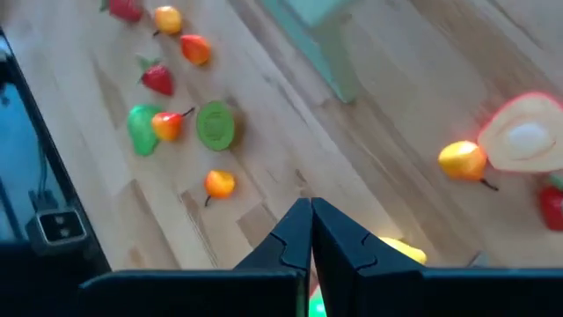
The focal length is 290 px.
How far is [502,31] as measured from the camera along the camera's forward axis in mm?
234

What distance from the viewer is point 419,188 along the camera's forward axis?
247mm

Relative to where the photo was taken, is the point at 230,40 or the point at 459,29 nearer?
the point at 459,29

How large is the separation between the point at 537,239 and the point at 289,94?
0.240m

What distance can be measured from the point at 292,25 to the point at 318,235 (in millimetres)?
263

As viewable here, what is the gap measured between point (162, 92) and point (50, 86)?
218 millimetres

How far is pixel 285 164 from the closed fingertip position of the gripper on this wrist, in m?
0.179

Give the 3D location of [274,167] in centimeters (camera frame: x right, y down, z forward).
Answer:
(-1.3, 1.0, 29.1)

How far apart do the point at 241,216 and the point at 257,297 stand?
0.890 ft

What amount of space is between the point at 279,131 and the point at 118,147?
220 mm

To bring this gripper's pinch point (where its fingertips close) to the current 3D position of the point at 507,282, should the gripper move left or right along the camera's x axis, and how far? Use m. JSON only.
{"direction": "right", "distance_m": 0.017}

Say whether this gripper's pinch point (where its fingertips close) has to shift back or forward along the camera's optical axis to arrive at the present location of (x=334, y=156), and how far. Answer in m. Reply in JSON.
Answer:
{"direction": "forward", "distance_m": 0.163}

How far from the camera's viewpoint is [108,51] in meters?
0.379

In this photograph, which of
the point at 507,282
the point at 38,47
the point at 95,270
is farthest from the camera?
the point at 38,47

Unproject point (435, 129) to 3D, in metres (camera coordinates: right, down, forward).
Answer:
(0.129, -0.024, 0.246)

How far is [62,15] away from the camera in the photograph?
0.414 m

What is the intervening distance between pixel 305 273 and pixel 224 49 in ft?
1.016

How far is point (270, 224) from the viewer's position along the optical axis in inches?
11.35

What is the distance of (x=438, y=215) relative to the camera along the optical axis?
24.0 cm

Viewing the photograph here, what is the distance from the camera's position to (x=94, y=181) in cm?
37.2

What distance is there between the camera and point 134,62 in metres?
0.363

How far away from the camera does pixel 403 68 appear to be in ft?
0.845

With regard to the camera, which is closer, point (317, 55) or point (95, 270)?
point (317, 55)

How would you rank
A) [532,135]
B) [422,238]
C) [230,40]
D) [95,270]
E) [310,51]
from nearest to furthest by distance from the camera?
1. [532,135]
2. [422,238]
3. [310,51]
4. [230,40]
5. [95,270]

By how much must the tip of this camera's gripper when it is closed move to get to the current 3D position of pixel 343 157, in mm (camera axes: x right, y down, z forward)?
(43, -19, 160)

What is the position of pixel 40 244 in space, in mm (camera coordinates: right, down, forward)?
(-279, 97, 317)

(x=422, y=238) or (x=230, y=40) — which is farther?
(x=230, y=40)
